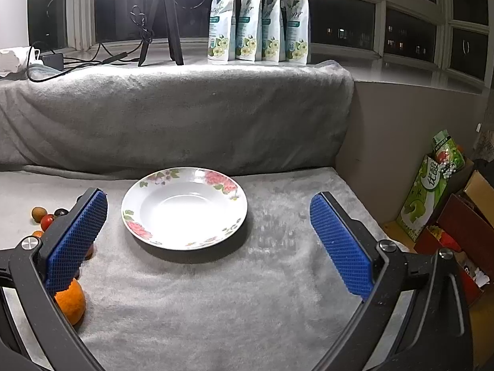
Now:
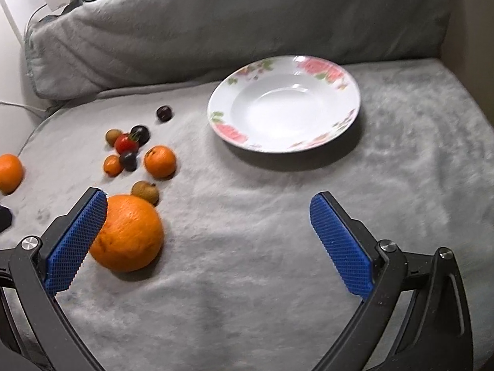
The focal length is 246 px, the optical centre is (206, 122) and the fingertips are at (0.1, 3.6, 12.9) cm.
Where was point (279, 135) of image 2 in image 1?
[177, 234]
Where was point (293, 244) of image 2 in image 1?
[187, 316]
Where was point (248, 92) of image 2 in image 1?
[156, 195]
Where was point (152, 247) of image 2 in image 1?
[78, 311]
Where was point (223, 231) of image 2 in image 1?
[132, 304]
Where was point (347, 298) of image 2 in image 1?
[234, 353]
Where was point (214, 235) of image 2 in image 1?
[125, 307]
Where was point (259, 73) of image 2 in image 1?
[167, 179]
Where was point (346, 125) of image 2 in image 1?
[232, 230]
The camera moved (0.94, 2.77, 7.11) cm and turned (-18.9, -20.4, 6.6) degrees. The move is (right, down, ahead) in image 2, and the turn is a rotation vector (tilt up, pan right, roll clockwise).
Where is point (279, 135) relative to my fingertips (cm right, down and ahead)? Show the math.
Match in image 1: (177, 234)
Lens distortion: too large to triangulate
Estimated depth ≈ 26.7 cm
Right of the camera ≈ 8.1 cm
Down from the camera ≈ 1.5 cm
From the fingertips = (right, down, depth) − fingertips = (8.1, 1.5, 26.7) − (0.1, 3.6, 12.9) = (8.0, -2.1, 13.8) cm
Would the fingertips close on that exact spot? no
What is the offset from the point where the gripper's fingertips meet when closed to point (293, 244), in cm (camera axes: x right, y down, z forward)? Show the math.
Match in image 1: (187, 316)
Lens distortion: too large to triangulate
Estimated depth ≈ 17.0 cm
Right of the camera ≈ 6.9 cm
Down from the camera ≈ 9.8 cm
From the fingertips = (right, down, depth) − fingertips = (6.9, 9.8, 17.0) − (0.1, 3.6, 12.9) = (6.8, 6.2, 4.1) cm
Would the fingertips close on that exact spot? no
